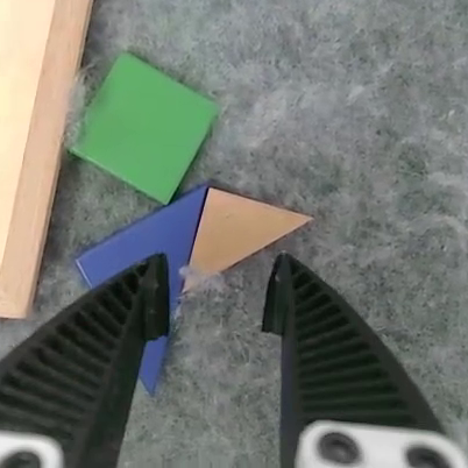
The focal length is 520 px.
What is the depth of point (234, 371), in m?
0.169
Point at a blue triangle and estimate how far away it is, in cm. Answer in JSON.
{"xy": [167, 232], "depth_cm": 16.3}
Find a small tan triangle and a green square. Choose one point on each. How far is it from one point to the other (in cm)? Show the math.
Small tan triangle: pixel (239, 226), depth ≈ 16.6 cm
Green square: pixel (146, 123), depth ≈ 16.3 cm
Offset in the image plane ≈ 4.3 cm
Depth offset = 16.6 - 16.3 = 0.3 cm
Straight-line distance = √(offset in the image plane² + depth offset²) = √(4.3² + 0.3²) = 4.3 cm
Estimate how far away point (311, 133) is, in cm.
17.7
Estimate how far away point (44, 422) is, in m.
0.081
